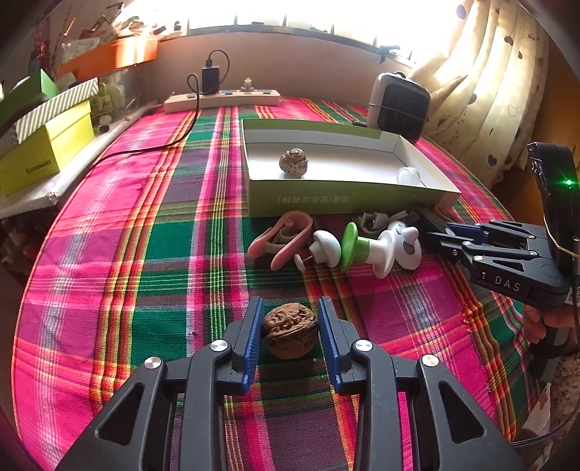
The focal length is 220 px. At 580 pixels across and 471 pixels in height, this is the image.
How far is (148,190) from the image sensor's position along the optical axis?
186mm

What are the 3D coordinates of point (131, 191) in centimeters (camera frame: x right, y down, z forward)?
(-16.4, -5.7, 18.3)

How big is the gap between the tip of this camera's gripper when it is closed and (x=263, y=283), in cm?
2.2

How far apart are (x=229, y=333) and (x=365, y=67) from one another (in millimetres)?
746

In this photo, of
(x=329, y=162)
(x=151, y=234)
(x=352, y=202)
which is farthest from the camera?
(x=329, y=162)

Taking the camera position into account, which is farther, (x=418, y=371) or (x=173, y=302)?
(x=173, y=302)

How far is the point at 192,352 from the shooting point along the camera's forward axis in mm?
104

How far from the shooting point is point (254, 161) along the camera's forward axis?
0.229m

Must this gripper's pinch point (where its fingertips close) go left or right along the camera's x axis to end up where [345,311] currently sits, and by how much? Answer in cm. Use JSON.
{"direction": "right", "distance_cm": 3.5}

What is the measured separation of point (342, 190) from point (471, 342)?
0.542 ft

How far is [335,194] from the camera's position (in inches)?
6.70

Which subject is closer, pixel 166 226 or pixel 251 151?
pixel 166 226

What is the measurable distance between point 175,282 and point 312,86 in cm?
65.4

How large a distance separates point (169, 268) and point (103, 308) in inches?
2.32

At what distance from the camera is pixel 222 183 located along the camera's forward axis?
0.663ft

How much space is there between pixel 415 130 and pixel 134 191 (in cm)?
45.7

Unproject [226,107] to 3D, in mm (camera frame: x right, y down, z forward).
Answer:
(-135, -294, 392)

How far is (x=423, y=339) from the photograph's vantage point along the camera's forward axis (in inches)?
4.86

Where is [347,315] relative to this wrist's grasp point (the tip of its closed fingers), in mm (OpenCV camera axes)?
(36, 8, 1)

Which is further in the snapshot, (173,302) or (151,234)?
(151,234)

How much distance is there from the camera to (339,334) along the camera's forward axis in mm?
84

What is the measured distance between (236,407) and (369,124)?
446mm

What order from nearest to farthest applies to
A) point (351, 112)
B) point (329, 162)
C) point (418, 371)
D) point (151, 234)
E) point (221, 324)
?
1. point (418, 371)
2. point (221, 324)
3. point (151, 234)
4. point (329, 162)
5. point (351, 112)

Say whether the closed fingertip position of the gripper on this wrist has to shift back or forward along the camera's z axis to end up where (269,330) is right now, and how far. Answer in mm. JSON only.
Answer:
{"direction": "back", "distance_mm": 26}

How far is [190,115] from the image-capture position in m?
0.351

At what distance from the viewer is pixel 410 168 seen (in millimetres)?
227

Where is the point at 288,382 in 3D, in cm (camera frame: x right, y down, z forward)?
(-0.1, 7.2, 10.2)
